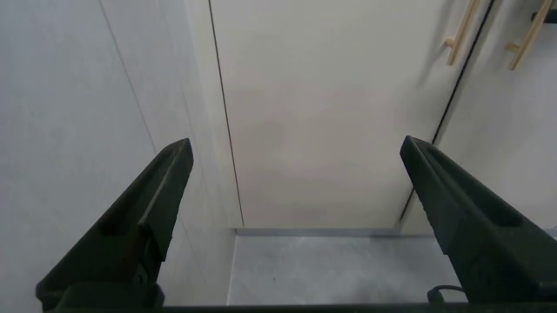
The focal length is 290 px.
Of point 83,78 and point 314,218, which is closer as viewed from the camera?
point 83,78

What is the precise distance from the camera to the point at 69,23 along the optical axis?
0.551 ft

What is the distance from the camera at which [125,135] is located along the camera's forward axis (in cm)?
22.8

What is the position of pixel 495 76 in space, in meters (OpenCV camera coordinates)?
(0.355, -0.137, 0.457)

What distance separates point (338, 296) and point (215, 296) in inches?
12.51

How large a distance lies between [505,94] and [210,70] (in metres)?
0.495

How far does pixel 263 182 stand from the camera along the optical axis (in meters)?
0.603

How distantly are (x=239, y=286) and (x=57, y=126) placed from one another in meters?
0.651

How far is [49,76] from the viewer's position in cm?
15.5

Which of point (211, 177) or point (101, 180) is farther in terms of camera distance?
point (211, 177)

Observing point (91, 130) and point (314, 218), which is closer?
point (91, 130)

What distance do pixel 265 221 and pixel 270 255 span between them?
0.141 m

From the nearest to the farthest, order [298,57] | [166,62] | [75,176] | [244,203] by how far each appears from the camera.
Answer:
[75,176]
[166,62]
[298,57]
[244,203]

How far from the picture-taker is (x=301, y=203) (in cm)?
65.5

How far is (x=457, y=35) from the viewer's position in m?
0.405

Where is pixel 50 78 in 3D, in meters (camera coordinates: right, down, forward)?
(-0.127, -0.045, 0.156)

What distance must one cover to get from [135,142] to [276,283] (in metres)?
0.598

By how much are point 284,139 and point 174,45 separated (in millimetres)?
256

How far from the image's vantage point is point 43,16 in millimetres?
155

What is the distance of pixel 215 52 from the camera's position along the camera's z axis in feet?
1.367

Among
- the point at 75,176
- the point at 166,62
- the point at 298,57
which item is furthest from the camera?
the point at 298,57

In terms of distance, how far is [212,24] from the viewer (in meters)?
0.391

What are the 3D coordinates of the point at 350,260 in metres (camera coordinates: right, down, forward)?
(0.197, 0.275, 0.770)
